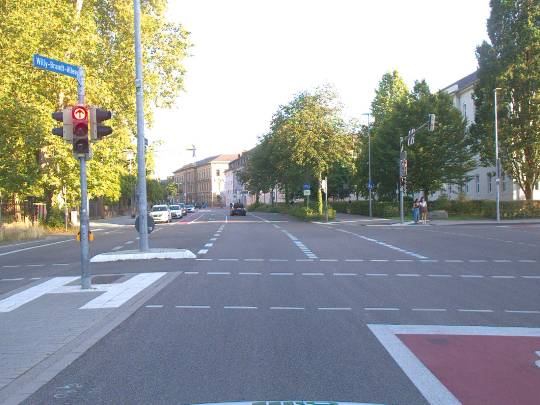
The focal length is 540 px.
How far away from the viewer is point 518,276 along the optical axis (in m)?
11.8

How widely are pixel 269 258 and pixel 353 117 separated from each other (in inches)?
1095

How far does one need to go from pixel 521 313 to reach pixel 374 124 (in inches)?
1902

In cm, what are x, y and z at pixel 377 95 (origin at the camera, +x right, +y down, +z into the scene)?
(1090, -1031, 5513)

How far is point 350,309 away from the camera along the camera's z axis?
7.89 metres

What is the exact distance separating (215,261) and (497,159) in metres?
29.4

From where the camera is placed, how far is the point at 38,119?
1041 inches

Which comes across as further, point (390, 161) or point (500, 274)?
point (390, 161)

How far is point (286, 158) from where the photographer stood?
151 feet

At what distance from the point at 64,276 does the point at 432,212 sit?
34.0 meters

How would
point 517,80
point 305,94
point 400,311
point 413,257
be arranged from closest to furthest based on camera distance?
point 400,311 < point 413,257 < point 517,80 < point 305,94

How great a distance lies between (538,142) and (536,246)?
21756mm

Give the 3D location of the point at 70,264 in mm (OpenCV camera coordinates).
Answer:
(-5460, 1621, 14905)

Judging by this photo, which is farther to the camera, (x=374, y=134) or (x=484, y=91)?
(x=374, y=134)

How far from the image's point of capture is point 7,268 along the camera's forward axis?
1500cm

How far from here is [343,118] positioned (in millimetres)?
44069

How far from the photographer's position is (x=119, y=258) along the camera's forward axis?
605 inches

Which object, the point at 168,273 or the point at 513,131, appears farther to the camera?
the point at 513,131

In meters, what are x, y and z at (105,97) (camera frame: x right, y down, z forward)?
(-11.01, -6.72, 36.31)

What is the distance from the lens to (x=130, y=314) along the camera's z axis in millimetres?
7521

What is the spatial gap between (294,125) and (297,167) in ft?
32.4

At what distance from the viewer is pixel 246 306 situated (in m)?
8.08

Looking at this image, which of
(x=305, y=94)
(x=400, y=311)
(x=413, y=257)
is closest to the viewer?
(x=400, y=311)
